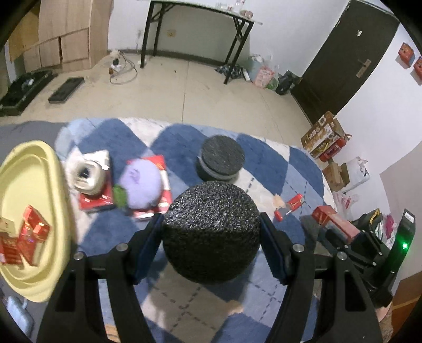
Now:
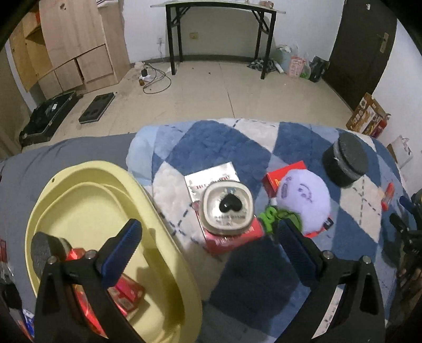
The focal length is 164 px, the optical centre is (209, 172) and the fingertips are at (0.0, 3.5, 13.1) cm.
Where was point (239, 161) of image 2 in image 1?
[120, 151]
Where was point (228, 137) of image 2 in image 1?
[120, 132]
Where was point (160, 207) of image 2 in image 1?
[66, 176]
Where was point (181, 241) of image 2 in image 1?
[72, 200]
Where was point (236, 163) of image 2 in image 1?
[117, 152]
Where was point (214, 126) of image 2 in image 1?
[114, 123]
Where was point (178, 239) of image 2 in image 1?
[71, 198]
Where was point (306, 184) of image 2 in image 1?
[138, 170]
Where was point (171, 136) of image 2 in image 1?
[86, 128]
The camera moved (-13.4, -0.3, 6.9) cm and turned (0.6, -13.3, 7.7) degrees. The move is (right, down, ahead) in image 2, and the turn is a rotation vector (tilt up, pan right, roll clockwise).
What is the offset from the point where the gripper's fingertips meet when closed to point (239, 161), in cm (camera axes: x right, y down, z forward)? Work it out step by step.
In image 1: (120, 151)
Lens distortion: too large to triangulate
Depth: about 20.9 cm
Right of the camera = (x - centre x) * depth / focal length = (239 - 209) * 20.9 / 164 = 3.8 cm
Down from the camera = (y - centre y) * depth / focal length = (161 - 172) * 20.9 / 164 = -1.4 cm
Offset = (right, down, depth) - fingertips = (3.8, -1.4, 20.9) - (0.0, 3.5, 13.1) = (3.8, -4.9, 7.8) cm
Would closing now pinch that exact spot? no
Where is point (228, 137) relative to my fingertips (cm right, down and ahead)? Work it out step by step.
In image 1: (120, 132)
Lens distortion: too large to triangulate
Depth: about 22.7 cm
Right of the camera: about 2.7 cm
Down from the camera: about -5.0 cm
Offset = (right, down, depth) - fingertips = (2.7, -5.0, 22.7) - (0.0, 3.5, 13.1) = (2.7, -8.5, 9.6) cm
Would closing now pinch that exact spot? no
